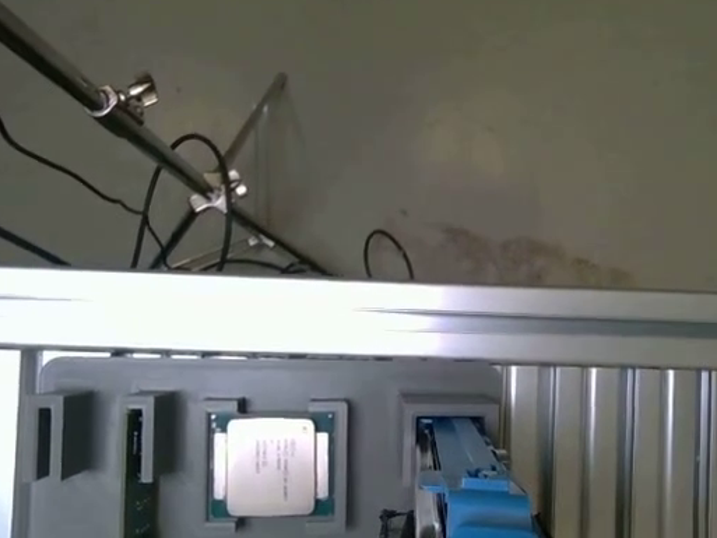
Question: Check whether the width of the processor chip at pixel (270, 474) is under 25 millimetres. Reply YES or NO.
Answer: NO

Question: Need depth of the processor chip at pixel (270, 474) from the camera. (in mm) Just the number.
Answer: 233

